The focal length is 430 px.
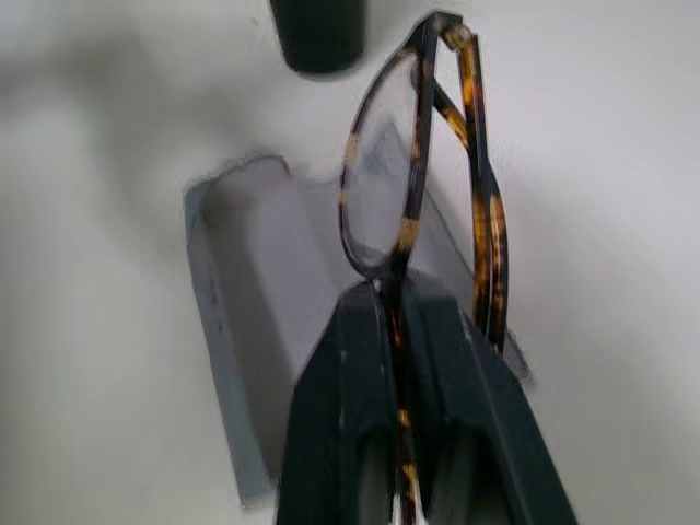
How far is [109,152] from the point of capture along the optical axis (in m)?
0.264

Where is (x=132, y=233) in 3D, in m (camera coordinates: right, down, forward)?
(-0.112, -0.015, 0.229)

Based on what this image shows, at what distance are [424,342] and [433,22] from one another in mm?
66

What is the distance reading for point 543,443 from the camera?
0.193 feet

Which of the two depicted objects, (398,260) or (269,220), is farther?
(269,220)

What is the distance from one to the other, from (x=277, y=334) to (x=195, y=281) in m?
0.051

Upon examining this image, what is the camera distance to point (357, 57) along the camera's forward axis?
0.961 ft

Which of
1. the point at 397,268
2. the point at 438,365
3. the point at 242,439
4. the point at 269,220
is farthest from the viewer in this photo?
the point at 269,220

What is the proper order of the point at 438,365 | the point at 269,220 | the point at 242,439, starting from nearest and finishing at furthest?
1. the point at 438,365
2. the point at 242,439
3. the point at 269,220

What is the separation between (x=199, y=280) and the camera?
21.1 centimetres

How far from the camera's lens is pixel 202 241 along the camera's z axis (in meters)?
0.222

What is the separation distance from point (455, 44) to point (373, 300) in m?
0.059

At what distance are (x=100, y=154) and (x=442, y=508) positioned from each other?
0.277 metres

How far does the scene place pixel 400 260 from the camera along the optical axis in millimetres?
85

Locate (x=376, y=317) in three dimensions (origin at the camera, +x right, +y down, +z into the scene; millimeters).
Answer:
(5, 10, 73)

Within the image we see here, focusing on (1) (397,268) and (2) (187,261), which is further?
(2) (187,261)

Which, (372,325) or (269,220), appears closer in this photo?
(372,325)

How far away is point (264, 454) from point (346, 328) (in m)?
0.117

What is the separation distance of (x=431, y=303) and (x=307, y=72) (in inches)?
10.23

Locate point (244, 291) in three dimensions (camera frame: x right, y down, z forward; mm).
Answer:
(-48, 14, 206)

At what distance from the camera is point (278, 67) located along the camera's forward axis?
300 millimetres

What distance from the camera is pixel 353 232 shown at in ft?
0.474

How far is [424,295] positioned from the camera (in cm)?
7.7
